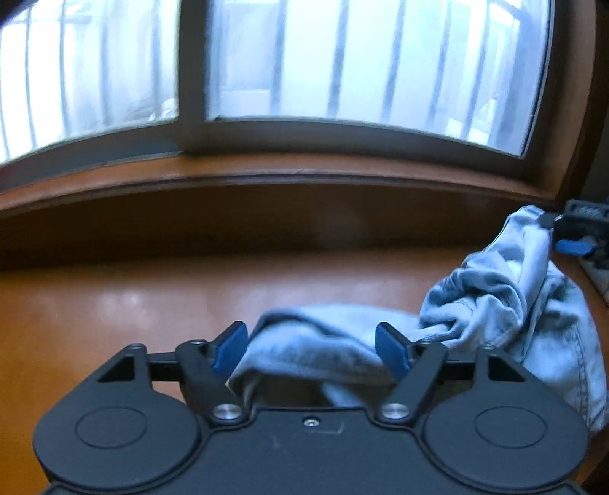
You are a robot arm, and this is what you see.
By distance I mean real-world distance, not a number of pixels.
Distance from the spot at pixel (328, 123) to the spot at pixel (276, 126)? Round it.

7 cm

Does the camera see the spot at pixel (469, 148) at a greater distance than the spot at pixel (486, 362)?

yes

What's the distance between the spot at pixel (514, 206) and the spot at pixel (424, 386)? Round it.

47 cm

